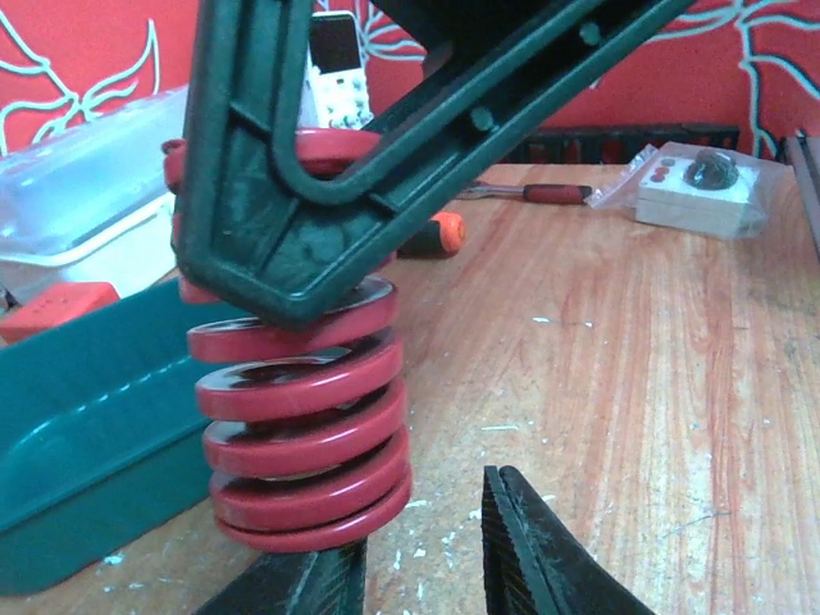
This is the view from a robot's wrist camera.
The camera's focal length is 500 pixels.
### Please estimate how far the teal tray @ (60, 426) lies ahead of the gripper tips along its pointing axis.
About 20.3 centimetres, forward only.

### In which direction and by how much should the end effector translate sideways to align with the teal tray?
About 25.3 centimetres left.

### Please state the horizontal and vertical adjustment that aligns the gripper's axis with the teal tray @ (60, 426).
To center the teal tray @ (60, 426) on the tool axis, the gripper moves 25.3 centimetres left and 14.8 centimetres down.

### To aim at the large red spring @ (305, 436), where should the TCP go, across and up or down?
1.4 centimetres left and 3.1 centimetres up, then it's aligned.

